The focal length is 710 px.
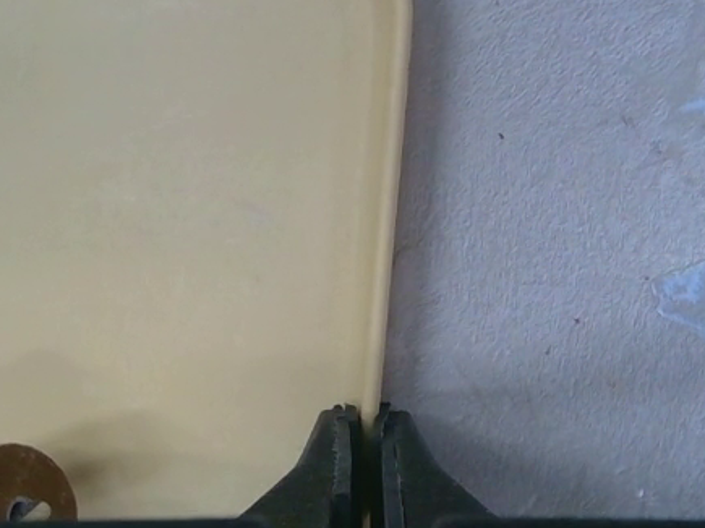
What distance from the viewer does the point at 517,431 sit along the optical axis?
14.7cm

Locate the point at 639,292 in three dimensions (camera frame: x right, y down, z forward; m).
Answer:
(0.058, 0.006, 0.140)

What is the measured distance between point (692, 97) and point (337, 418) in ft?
0.303

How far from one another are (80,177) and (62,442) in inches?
2.48

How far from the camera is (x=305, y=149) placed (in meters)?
0.151

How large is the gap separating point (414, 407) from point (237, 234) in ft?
0.177

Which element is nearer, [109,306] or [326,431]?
[326,431]

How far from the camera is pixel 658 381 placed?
0.140 metres

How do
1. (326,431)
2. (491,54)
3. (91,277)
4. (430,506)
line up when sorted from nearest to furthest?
(430,506), (326,431), (491,54), (91,277)

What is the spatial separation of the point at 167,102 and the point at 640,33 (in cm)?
9.9

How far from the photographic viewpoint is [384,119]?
14.6 cm

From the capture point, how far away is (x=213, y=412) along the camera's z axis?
0.523 ft

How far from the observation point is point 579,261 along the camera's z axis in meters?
0.142

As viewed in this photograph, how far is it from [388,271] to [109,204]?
65 millimetres

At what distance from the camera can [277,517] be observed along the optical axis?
84mm

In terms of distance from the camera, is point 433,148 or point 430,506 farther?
point 433,148

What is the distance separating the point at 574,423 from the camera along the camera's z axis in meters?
0.145

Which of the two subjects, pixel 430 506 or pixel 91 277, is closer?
pixel 430 506

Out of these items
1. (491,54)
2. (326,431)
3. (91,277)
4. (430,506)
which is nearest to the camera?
(430,506)

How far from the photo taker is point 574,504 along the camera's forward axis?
146 mm

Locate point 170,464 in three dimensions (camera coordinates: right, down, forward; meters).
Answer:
(-0.042, 0.046, 0.162)

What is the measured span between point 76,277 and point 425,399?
0.084m

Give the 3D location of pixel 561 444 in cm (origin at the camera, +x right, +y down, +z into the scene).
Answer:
(4.4, 3.8, 14.5)
